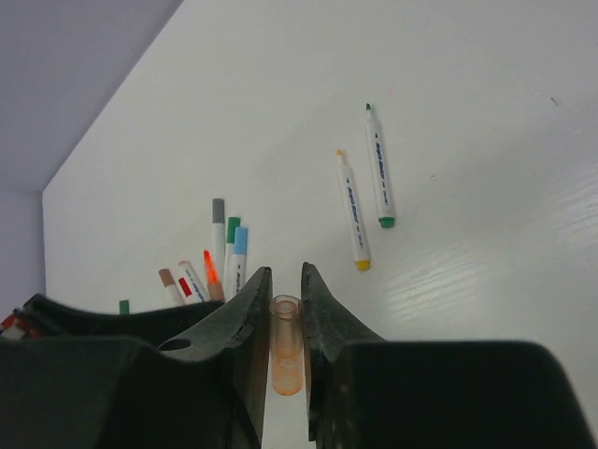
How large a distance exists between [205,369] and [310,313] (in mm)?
48

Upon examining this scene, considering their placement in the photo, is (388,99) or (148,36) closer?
(388,99)

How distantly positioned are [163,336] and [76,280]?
554 millimetres

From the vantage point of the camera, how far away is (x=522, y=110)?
25.3 cm

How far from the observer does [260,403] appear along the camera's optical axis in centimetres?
9.8

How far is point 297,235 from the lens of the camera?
36.5 centimetres

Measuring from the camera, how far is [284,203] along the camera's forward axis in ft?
1.250

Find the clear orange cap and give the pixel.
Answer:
(287, 359)

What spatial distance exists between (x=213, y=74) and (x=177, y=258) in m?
0.250

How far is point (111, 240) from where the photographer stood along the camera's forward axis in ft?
2.021

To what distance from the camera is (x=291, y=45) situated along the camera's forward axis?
40.5 cm

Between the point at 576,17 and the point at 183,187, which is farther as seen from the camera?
the point at 183,187

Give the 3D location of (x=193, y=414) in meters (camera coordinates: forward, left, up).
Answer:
(0.051, 0.015, -0.026)

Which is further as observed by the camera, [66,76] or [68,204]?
[68,204]

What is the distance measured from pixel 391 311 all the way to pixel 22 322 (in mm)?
243

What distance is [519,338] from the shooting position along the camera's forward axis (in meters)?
0.237

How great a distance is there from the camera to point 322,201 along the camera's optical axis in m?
0.351

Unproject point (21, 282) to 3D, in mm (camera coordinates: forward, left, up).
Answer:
(781, 599, -118)
